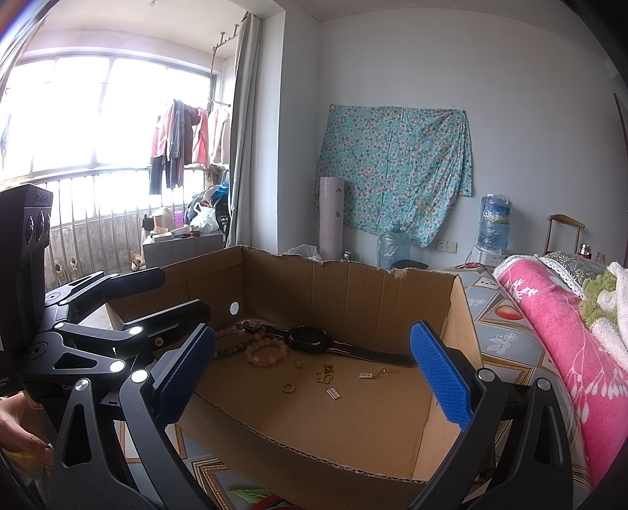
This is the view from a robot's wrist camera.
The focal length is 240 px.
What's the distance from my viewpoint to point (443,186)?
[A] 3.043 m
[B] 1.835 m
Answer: B
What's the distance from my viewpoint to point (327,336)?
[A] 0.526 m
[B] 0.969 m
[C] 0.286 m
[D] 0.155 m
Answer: C
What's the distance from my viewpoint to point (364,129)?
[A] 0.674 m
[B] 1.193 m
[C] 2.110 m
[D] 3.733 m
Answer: C
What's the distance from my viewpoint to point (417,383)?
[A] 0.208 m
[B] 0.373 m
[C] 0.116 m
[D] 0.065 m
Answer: A
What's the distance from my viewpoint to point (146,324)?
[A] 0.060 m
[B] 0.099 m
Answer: B
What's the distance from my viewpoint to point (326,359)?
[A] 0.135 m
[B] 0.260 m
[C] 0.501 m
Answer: B
